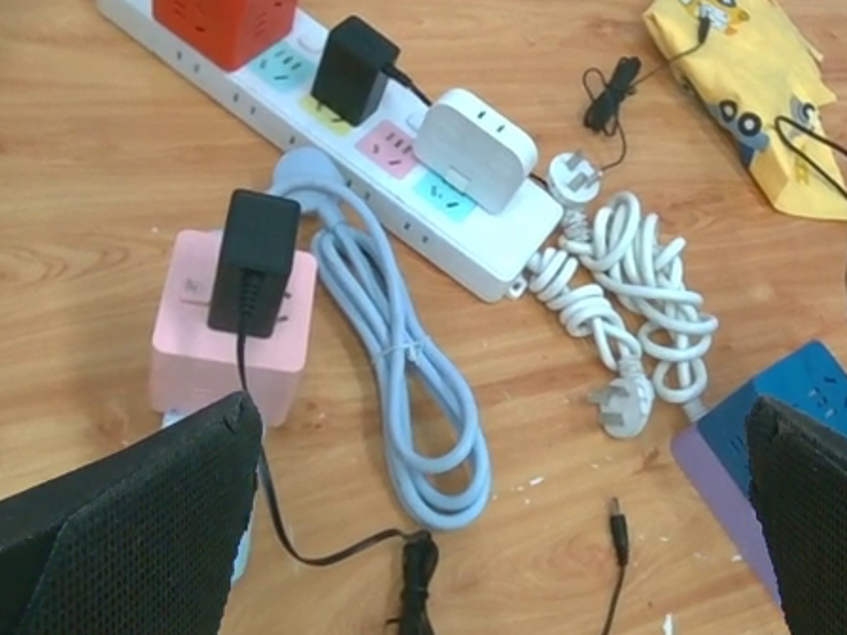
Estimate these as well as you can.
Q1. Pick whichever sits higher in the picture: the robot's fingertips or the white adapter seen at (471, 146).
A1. The white adapter seen at (471, 146).

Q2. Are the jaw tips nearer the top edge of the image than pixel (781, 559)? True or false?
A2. True.

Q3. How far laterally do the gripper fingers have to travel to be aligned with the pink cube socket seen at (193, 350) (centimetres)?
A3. 12 left

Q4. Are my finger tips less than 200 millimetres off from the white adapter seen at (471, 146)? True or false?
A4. False.

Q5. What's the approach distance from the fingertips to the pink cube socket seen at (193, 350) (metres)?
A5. 0.11

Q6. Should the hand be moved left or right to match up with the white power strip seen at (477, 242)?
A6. left

